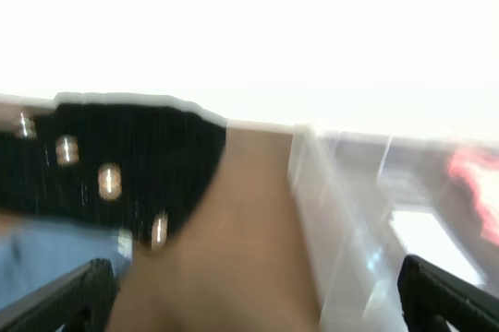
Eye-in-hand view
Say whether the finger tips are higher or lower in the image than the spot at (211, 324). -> In the image, the finger tips appear higher than the spot at (211, 324).
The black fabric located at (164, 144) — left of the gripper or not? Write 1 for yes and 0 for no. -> 1
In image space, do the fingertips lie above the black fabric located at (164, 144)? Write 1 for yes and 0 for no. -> 0.
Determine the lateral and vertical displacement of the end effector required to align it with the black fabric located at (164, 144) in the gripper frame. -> Go 4.7 inches to the left and 3.4 inches down.
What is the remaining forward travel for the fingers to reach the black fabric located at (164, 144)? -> It's 12.7 inches.
